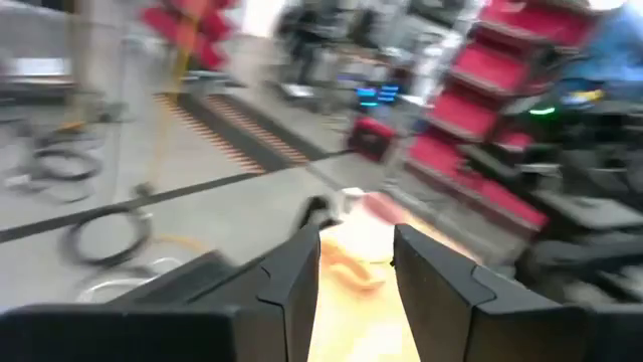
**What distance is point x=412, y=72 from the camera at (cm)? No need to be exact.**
Its depth is about 382 cm.

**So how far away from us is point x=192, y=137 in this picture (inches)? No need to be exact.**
Close to 105 in.

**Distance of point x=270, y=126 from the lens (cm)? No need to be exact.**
It's roughly 351 cm from the lens.

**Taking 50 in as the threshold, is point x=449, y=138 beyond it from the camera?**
Yes.

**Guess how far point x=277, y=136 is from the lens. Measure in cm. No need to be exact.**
Approximately 333 cm.

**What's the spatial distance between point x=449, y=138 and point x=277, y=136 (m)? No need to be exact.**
I get 1.68 m.

